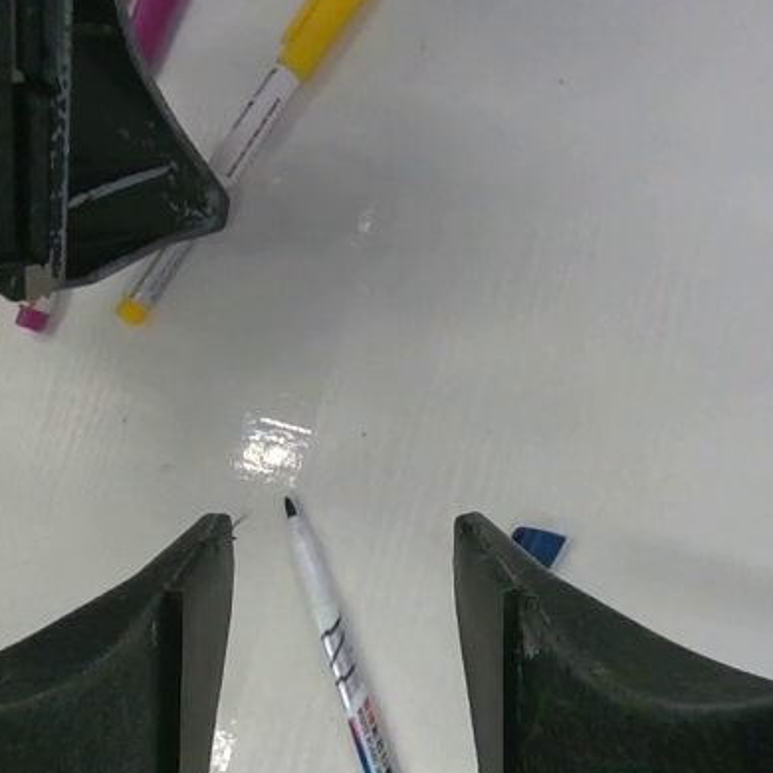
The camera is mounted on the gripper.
Q: Tool tip moves 40 centimeters along its heading. Still short of the yellow cap at (316, 26) afterwards?
A: No.
Q: side-to-side offset of the yellow cap at (316, 26) from fingertips
A: Left by 0.9 centimeters.
